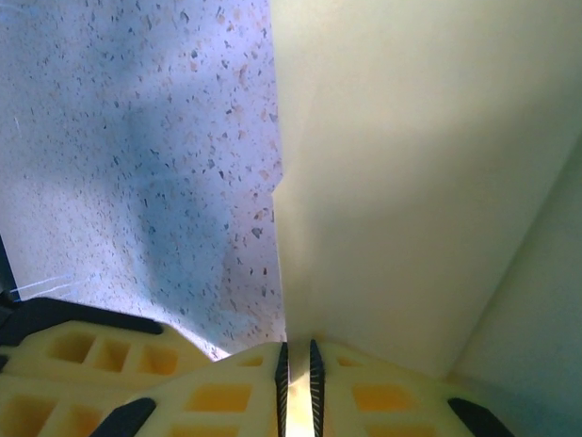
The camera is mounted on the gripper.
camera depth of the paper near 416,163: 0.065 m.
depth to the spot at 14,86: 0.272 m.
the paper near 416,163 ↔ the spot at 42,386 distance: 0.098 m.
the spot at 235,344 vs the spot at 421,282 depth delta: 0.060 m.
